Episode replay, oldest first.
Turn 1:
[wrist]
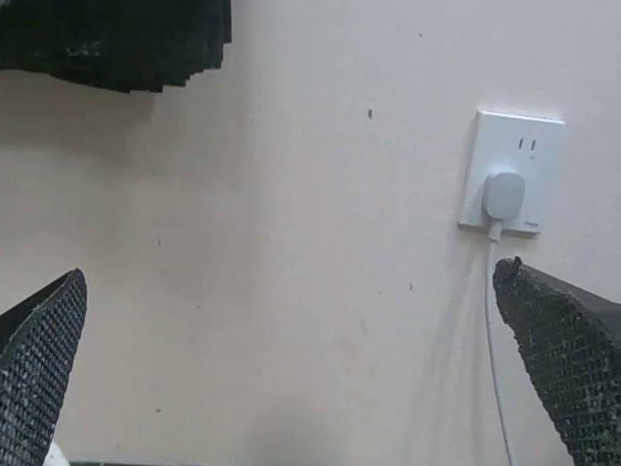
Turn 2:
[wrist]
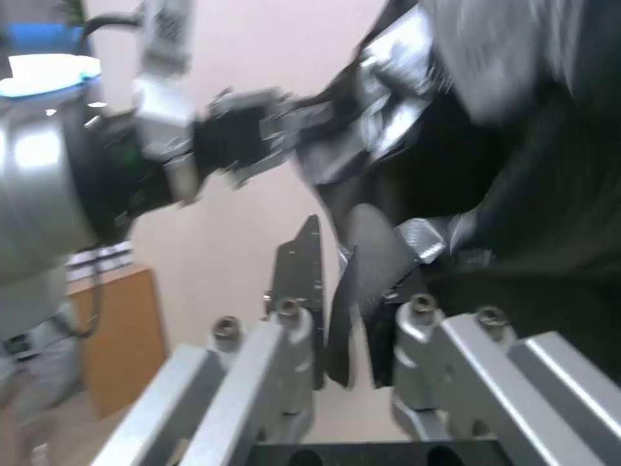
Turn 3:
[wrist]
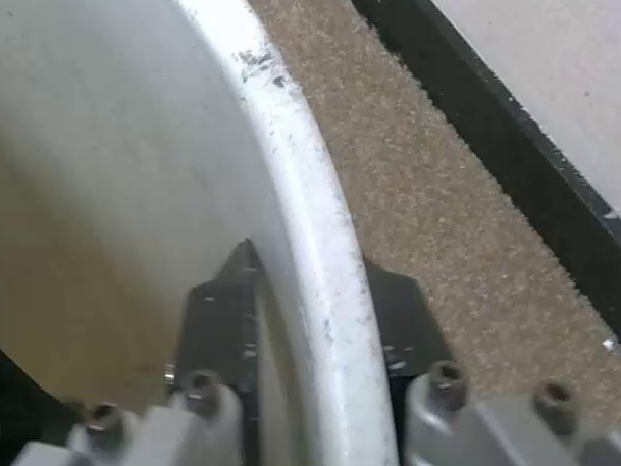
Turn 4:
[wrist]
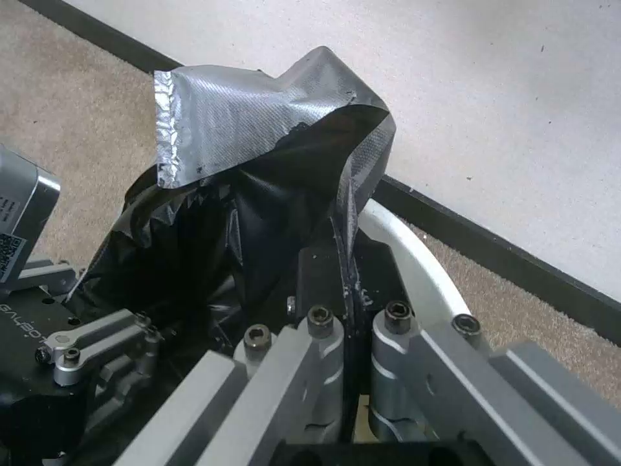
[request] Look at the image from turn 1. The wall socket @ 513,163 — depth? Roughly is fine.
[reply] 516 millimeters.
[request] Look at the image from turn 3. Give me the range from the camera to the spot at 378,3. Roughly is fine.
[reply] 438 millimeters.
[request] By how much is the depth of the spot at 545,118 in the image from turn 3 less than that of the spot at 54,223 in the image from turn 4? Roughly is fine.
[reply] 152 millimeters.
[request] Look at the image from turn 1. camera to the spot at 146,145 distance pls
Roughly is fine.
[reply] 480 millimeters.
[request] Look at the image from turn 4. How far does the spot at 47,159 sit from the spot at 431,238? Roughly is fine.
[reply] 699 millimeters.
